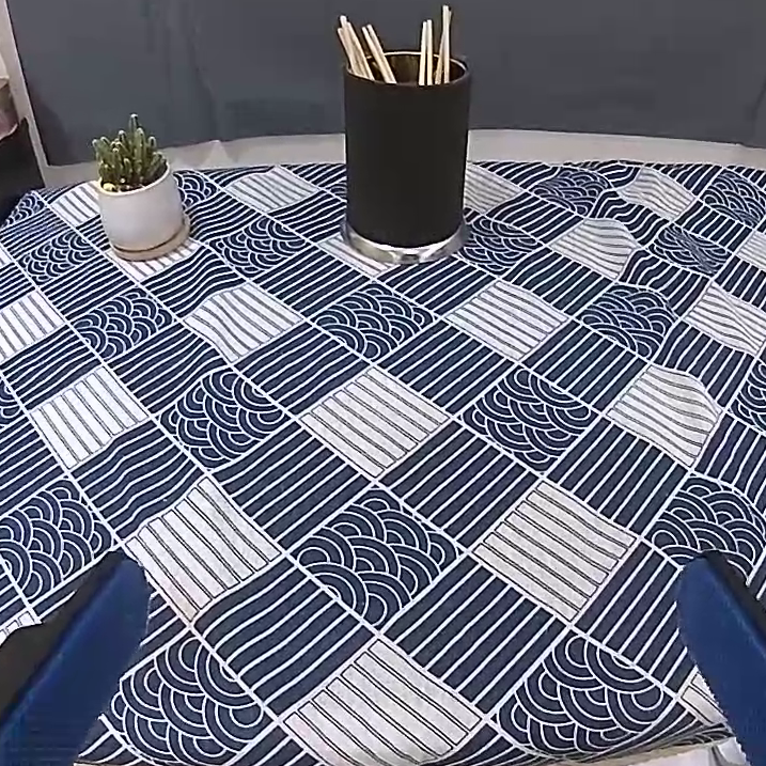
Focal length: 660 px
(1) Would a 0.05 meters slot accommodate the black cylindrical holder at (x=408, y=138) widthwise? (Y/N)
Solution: N
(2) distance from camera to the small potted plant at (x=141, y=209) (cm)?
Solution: roughly 53.5 centimeters
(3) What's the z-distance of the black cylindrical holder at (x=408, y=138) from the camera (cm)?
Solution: roughly 49.5 centimeters
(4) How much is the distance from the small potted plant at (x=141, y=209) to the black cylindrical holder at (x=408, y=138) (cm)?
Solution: roughly 24.3 centimeters
